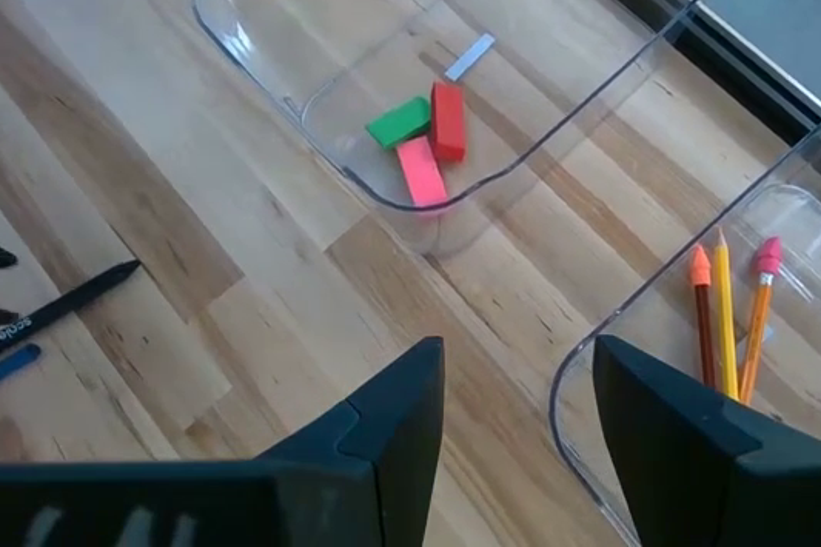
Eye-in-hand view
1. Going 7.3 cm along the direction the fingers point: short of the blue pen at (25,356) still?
Yes
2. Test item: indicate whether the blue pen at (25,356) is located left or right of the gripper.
Left
